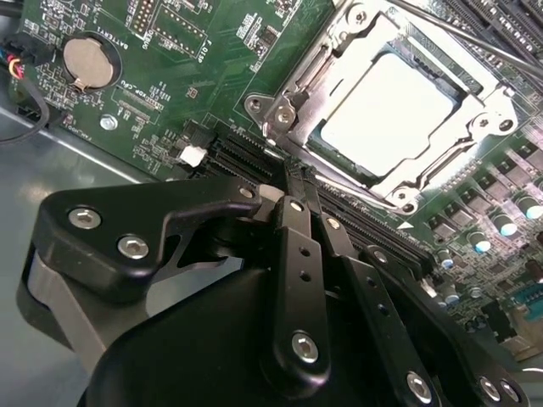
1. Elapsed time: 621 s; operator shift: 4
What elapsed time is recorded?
The recorded elapsed time is 621 s.
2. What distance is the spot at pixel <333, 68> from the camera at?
12.9 cm.
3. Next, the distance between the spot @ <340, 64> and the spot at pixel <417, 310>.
9.1 cm.
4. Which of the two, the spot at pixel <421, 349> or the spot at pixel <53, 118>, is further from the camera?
The spot at pixel <53, 118>.
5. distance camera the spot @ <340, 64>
12.8 cm.
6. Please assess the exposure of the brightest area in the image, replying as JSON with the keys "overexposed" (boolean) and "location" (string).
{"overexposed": true, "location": "upper right"}
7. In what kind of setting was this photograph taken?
The photograph shows the inside of an electronic device, with a green circuit board mounted beside a grey metal surface.
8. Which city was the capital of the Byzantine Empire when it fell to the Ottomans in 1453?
The capital of the Byzantine Empire at that time was Constantinople.
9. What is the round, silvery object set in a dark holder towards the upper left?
It is a coin cell battery.
